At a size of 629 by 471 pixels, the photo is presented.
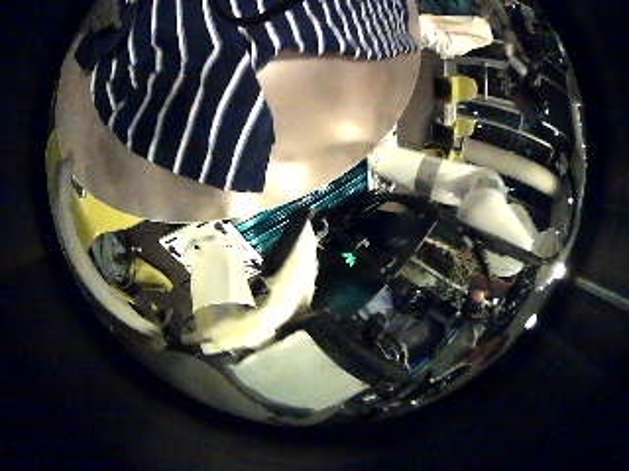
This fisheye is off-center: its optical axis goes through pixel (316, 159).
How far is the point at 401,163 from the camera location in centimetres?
32.3

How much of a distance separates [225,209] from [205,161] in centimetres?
6.5

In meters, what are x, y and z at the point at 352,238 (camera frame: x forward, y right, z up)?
(0.265, 0.070, -0.155)

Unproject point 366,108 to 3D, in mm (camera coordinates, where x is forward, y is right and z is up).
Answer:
(234, 83, 83)

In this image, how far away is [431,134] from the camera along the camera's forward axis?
2429 millimetres

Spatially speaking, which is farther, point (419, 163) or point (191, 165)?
point (419, 163)

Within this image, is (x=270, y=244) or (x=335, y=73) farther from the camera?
(x=270, y=244)

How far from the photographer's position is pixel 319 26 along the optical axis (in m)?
0.138

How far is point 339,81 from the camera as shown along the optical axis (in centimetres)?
19.0

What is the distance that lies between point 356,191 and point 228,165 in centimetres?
33.3

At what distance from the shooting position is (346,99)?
0.676ft

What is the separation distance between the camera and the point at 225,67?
9.7 centimetres

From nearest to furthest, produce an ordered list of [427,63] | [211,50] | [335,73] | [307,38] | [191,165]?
[211,50] → [191,165] → [307,38] → [335,73] → [427,63]

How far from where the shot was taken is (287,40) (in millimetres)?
123

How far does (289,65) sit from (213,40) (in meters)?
0.086

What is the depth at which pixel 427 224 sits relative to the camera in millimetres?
272

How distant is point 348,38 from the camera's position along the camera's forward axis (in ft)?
0.547

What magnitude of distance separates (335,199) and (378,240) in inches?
5.74

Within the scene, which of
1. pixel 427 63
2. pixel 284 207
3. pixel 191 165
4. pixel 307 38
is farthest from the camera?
pixel 427 63

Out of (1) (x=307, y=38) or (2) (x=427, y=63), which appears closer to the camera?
(1) (x=307, y=38)

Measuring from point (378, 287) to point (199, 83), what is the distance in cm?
35.6

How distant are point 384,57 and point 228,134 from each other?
0.892 ft

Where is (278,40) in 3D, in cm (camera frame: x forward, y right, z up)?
(11.7, -3.7, 11.5)
